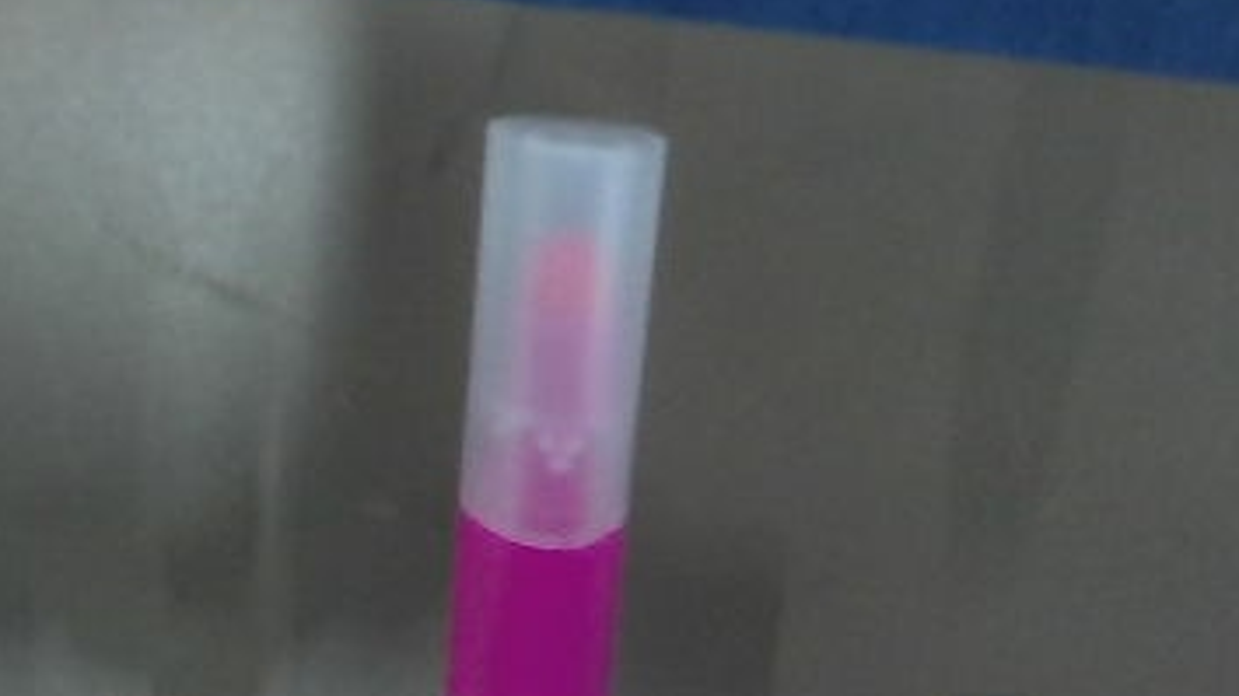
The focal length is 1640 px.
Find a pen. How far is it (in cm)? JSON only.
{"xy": [572, 190], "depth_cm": 14.6}
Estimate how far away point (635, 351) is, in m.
0.154
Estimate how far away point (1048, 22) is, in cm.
15.0
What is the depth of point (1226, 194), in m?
0.156
